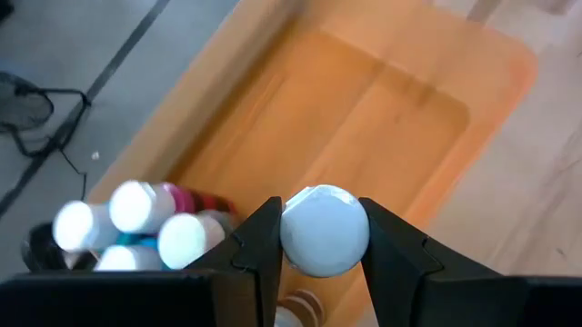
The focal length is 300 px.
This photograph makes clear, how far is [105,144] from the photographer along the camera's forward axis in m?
1.405

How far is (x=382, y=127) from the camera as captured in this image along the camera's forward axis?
0.230m

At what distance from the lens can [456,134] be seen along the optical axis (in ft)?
0.705

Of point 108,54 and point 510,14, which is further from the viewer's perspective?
point 108,54

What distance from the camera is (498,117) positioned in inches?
8.27

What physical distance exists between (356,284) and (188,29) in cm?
154.5

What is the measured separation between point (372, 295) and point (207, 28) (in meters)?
1.555

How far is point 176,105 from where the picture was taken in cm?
22.1

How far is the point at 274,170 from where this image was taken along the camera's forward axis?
0.245 metres

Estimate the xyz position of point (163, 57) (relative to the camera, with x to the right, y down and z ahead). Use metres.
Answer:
(-0.636, -0.533, 1.436)

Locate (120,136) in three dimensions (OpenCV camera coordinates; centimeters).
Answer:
(-82.1, -14.1, 139.4)

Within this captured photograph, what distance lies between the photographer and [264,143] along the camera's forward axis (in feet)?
0.827

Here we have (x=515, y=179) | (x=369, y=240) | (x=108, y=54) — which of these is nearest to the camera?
(x=369, y=240)

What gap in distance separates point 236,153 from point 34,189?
5.692 ft

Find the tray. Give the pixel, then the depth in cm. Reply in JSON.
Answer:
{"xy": [391, 108], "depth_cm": 23.1}

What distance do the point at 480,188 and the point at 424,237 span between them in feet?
0.528

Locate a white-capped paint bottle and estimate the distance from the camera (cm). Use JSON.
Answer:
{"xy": [325, 230], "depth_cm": 8.7}

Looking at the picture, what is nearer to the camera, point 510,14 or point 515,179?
point 515,179

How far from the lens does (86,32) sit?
161.7 centimetres
